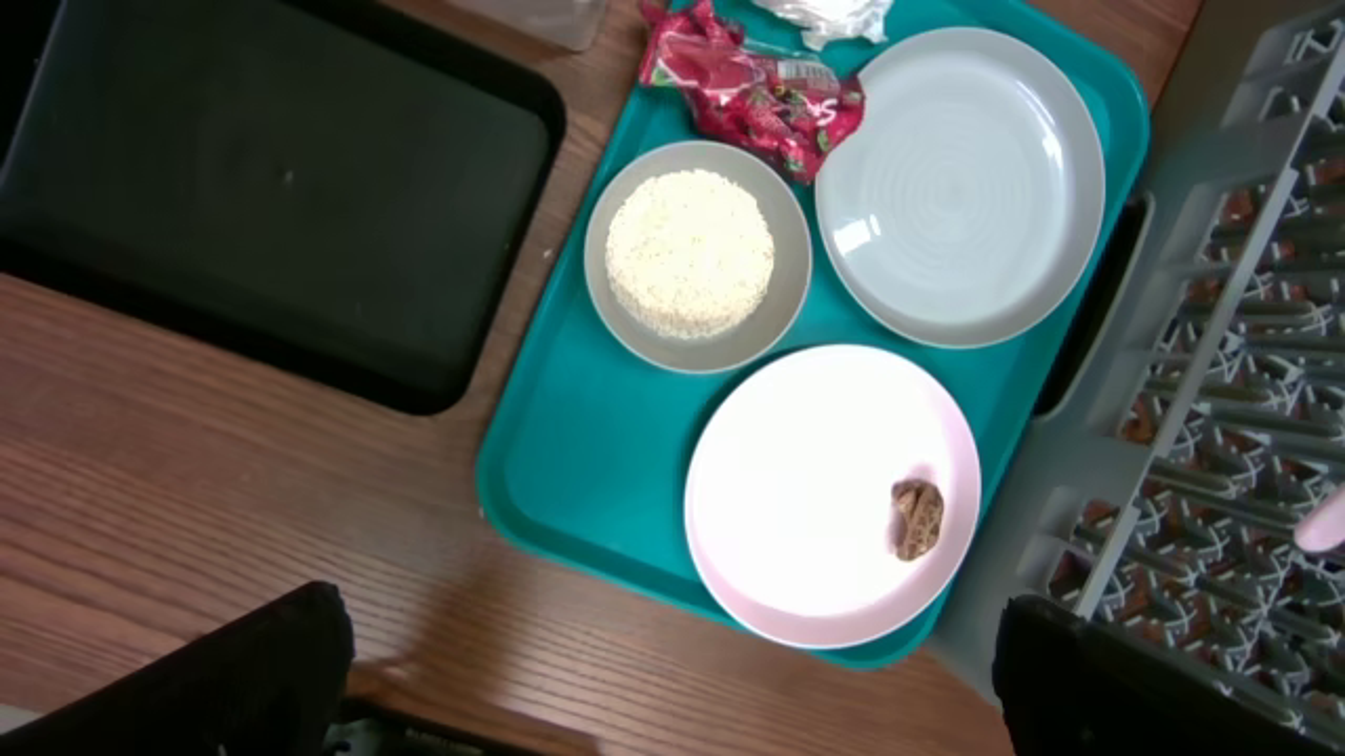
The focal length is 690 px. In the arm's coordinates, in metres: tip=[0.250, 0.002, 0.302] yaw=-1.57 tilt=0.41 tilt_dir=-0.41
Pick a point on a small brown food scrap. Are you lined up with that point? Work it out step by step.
Small brown food scrap: pixel (917, 500)
Where the gripper would land: (582, 393)
Gap right in the image ≈ 0.206 m
Gap up in the image ≈ -0.067 m
Image right, in the arm's axes = (cos(yaw), sin(yaw)) = (cos(-1.57), sin(-1.57)) = (0.001, -1.000)
Image up, in the arm's axes = (-sin(yaw), cos(yaw)) = (1.000, 0.001)
Move = gap right × image right + gap up × image up = 0.206 × (0.001, -1.000) + (-0.067) × (1.000, 0.001) = (-0.067, -0.206) m
Target = tip + move = (0.250, 0.002) + (-0.067, -0.206) = (0.183, -0.204) m
Distance to move = √((-0.067)² + (-0.206)²) = 0.217 m
Lined up (within 0.02 m)? 0.217 ≥ 0.02, so no
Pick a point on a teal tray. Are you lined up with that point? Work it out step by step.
Teal tray: pixel (599, 416)
Where the gripper would land: (582, 393)
Gap right in the image ≈ 0.010 m
Gap up in the image ≈ -0.014 m
Image right, in the arm's axes = (cos(yaw), sin(yaw)) = (cos(-1.57), sin(-1.57)) = (0.001, -1.000)
Image up, in the arm's axes = (-sin(yaw), cos(yaw)) = (1.000, 0.001)
Move = gap right × image right + gap up × image up = 0.010 × (0.001, -1.000) + (-0.014) × (1.000, 0.001) = (-0.014, -0.010) m
Target = tip + move = (0.250, 0.002) + (-0.014, -0.010) = (0.236, -0.008) m
Distance to move = √((-0.014)² + (-0.010)²) = 0.017 m
Lined up (within 0.02 m)? 0.017 < 0.02, so yes
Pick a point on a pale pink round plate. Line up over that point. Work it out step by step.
Pale pink round plate: pixel (843, 421)
Where the gripper would land: (582, 393)
Gap right in the image ≈ 0.158 m
Gap up in the image ≈ -0.017 m
Image right, in the arm's axes = (cos(yaw), sin(yaw)) = (cos(-1.57), sin(-1.57)) = (0.001, -1.000)
Image up, in the arm's axes = (-sin(yaw), cos(yaw)) = (1.000, 0.001)
Move = gap right × image right + gap up × image up = 0.158 × (0.001, -1.000) + (-0.017) × (1.000, 0.001) = (-0.017, -0.158) m
Target = tip + move = (0.250, 0.002) + (-0.017, -0.158) = (0.233, -0.156) m
Distance to move = √((-0.017)² + (-0.158)²) = 0.159 m
Already lined up (within 0.02 m)? 0.159 ≥ 0.02, so no
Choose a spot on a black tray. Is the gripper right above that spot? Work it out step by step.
Black tray: pixel (278, 156)
Where the gripper would land: (582, 393)
Gap right in the image ≈ -0.163 m
Gap up in the image ≈ 0.129 m
Image right, in the arm's axes = (cos(yaw), sin(yaw)) = (cos(-1.57), sin(-1.57)) = (0.001, -1.000)
Image up, in the arm's axes = (-sin(yaw), cos(yaw)) = (1.000, 0.001)
Move = gap right × image right + gap up × image up = -0.163 × (0.001, -1.000) + 0.129 × (1.000, 0.001) = (0.129, 0.163) m
Target = tip + move = (0.250, 0.002) + (0.129, 0.163) = (0.379, 0.165) m
Distance to move = √(0.129² + 0.163²) = 0.208 m
Lined up (within 0.02 m)? 0.208 ≥ 0.02, so no
